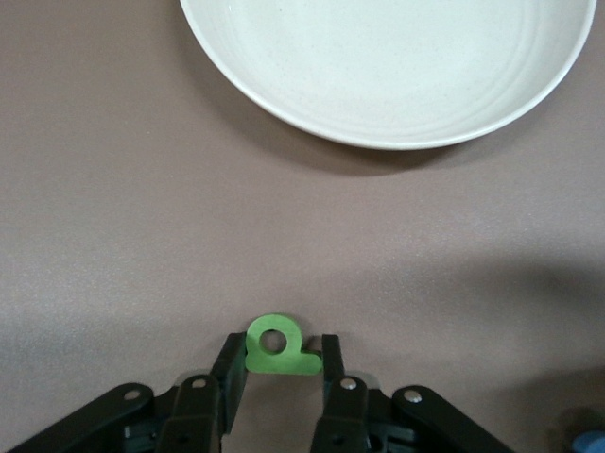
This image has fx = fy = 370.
### What is the Euclidean distance between the small green letter seen at <275, 344> and point <440, 50>? Report lengths in millimetres.
169

### Estimate how far point <287, 313> lies from point <538, 82> in the physical scene. Report lengths in millimetres.
155

### How far off is the small green letter seen at <275, 344> from whoever took this picture? Report lengths in millimetres.
161

### Work out how far point <319, 30> is from the camera's viewpoint. Report lengths in millimetres.
188

### How far off is point <48, 233> from whoever took this picture? Report lengths in millimetres.
164

